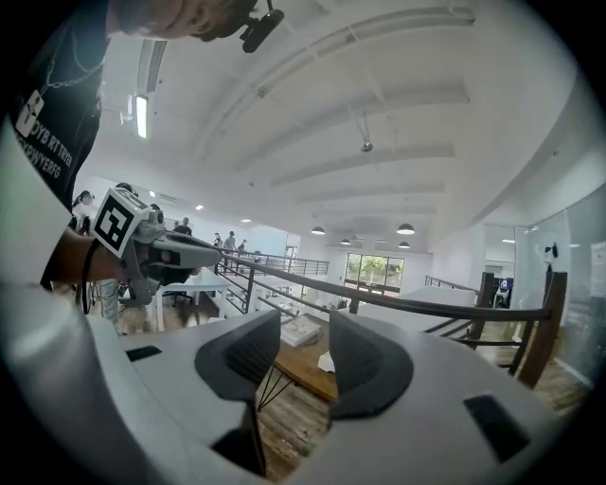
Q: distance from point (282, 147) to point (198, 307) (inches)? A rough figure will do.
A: 151 in
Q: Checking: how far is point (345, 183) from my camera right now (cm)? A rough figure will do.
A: 467 cm
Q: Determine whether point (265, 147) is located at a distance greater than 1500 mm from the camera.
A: Yep
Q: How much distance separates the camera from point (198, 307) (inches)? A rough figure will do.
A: 85 in
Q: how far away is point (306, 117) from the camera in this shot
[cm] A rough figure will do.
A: 233 cm
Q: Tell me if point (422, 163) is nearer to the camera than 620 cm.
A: Yep
